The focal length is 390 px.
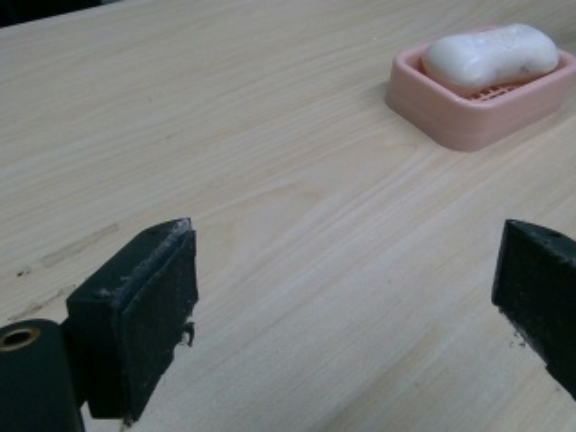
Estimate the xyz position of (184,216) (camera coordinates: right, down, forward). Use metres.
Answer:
(-0.057, 0.001, 0.222)

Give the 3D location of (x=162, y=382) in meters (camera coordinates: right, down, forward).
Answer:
(-0.051, 0.069, 0.163)

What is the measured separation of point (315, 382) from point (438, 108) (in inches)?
7.27

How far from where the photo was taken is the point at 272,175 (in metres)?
0.241

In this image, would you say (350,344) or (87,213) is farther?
(87,213)

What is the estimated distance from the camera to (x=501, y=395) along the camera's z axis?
0.504 feet

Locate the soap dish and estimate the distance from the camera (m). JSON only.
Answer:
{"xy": [472, 123], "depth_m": 0.238}

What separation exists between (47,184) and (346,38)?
0.273 meters

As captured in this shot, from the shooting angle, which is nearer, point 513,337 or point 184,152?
point 513,337

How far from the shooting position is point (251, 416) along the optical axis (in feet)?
0.503

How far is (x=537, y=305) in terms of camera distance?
80 millimetres

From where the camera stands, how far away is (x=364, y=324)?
176 millimetres

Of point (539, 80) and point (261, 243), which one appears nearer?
point (261, 243)

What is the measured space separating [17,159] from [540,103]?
348 millimetres

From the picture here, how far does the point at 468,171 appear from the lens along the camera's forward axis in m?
0.240

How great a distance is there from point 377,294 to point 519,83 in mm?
190

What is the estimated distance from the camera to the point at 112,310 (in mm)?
64

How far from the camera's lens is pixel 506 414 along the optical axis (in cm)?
14.9
